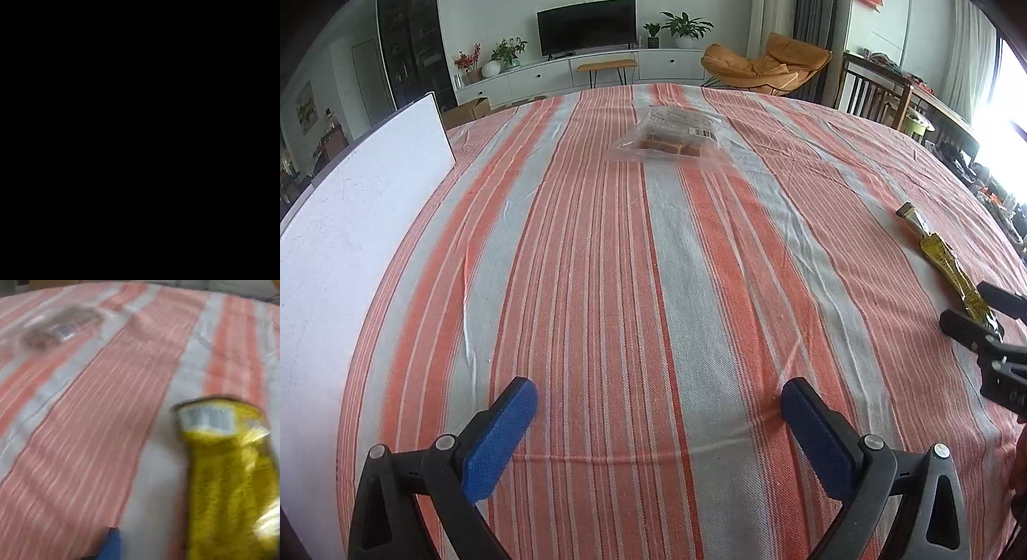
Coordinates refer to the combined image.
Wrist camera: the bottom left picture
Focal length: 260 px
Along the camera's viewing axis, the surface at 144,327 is thirty-three centimetres out.
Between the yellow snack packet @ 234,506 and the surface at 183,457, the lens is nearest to the yellow snack packet @ 234,506.
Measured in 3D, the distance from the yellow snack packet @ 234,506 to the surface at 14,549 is thirteen centimetres.
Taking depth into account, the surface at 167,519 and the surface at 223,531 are three centimetres apart.
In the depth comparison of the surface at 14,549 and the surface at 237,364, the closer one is the surface at 14,549.
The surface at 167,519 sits fourteen centimetres from the camera.
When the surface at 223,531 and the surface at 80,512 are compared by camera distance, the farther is the surface at 80,512.
